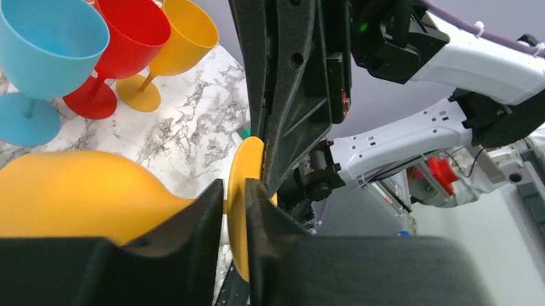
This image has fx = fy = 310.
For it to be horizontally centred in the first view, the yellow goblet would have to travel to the right.
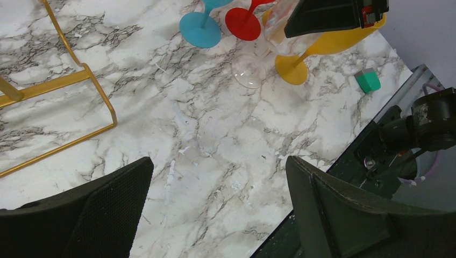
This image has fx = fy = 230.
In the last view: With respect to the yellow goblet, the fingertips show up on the left side of the frame.
